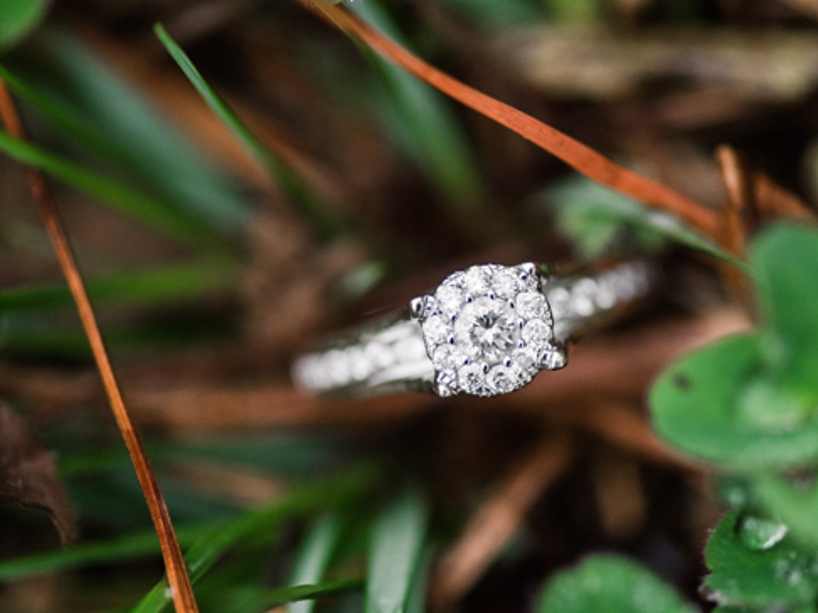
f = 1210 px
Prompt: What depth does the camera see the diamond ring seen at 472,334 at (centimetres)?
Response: Roughly 6.1 centimetres.

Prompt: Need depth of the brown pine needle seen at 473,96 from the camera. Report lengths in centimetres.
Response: That's 6.6 centimetres.

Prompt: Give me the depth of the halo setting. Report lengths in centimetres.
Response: The depth is 6.1 centimetres.

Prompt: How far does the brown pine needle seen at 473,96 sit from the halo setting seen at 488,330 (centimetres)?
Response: About 1.3 centimetres.

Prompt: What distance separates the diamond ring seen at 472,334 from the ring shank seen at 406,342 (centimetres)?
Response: 1.0 centimetres

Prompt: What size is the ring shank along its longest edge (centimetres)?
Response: About 2.2 centimetres.

